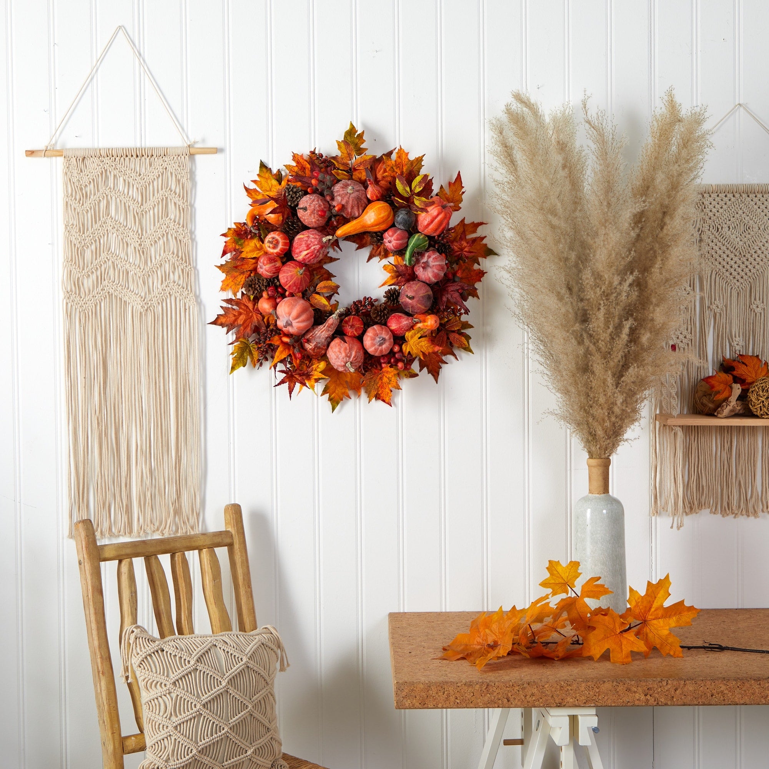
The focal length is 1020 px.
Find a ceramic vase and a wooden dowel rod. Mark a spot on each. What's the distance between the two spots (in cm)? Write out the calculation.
Ceramic vase: at (602, 536), depth ≈ 202.4 cm
Wooden dowel rod: at (60, 151), depth ≈ 220.4 cm
Gap across the image ≈ 139.0 cm
Depth gap = 220.4 - 202.4 = 18.0 cm
Straight-line distance = sqrt(gap across the image^2 + depth gap^2) = sqrt(139.0^2 + 18.0^2) = 140.2 cm
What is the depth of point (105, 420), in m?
2.215
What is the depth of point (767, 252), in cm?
222.1
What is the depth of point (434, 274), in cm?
213.2
